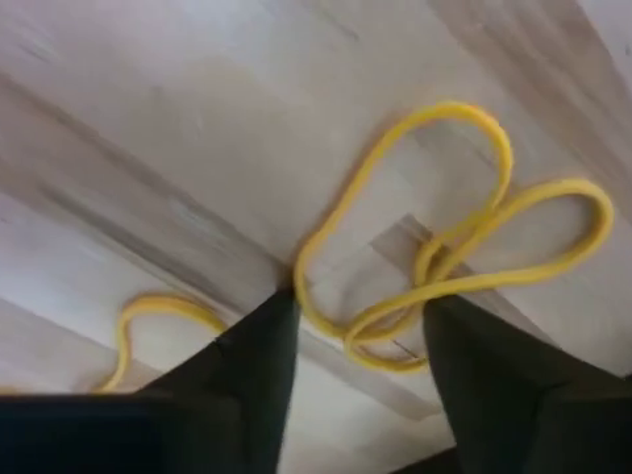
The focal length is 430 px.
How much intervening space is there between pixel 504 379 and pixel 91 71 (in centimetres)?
8.1

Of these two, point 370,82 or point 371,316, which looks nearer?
point 370,82

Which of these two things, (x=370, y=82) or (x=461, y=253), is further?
(x=461, y=253)

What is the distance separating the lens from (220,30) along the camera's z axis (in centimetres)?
6.3

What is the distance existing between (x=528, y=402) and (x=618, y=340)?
67mm

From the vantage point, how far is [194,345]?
0.345 feet

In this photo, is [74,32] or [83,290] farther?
[83,290]

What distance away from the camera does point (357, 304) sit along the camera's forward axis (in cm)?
9.7

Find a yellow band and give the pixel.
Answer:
[436,250]

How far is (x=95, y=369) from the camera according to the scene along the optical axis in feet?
0.352

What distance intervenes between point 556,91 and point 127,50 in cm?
6.7

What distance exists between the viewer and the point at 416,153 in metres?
0.073

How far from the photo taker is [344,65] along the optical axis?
2.49 inches

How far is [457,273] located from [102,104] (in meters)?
0.075

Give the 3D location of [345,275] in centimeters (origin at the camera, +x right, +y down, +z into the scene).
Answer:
(0.6, 0.8, 9.1)

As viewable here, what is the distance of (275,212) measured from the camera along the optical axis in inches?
3.13

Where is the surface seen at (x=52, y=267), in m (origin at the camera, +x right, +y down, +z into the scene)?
(-0.053, 0.006, 0.086)

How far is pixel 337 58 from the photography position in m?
0.063
